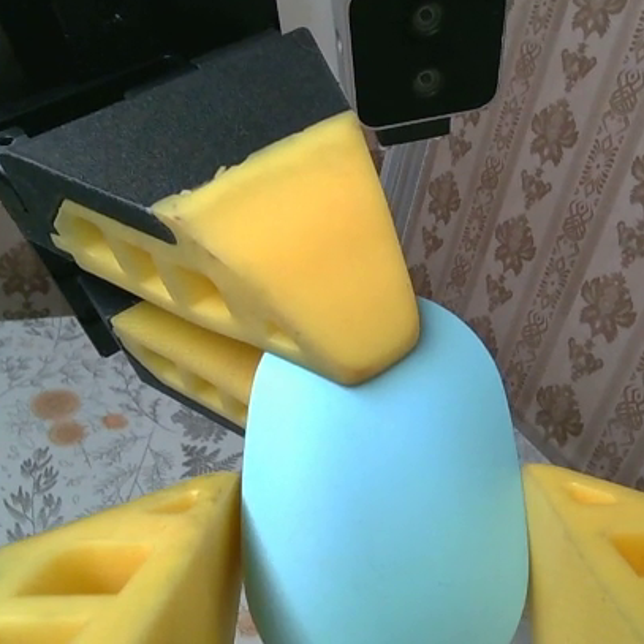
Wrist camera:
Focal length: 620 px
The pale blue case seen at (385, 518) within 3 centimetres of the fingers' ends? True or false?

True

